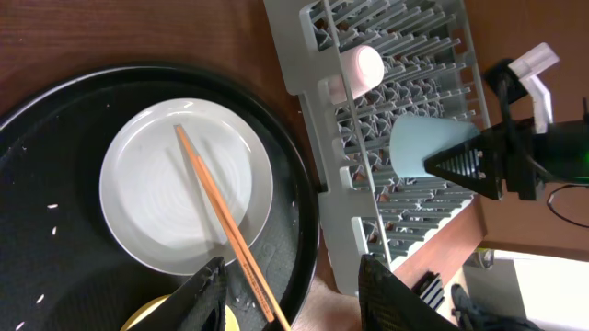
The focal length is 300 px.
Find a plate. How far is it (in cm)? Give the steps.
Position in the image: (162, 222)
Opposite edges: (102, 210), (268, 160)
Size in the image = √((268 - 102)² + (210 - 160)²) = 173 px
True size ≈ 18.4 cm
Depth = focal length · true size / size in the image = 300 · 18.4 / 173 = 31.9 cm
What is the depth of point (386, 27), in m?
0.586
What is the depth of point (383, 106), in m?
0.539
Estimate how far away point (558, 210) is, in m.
0.680
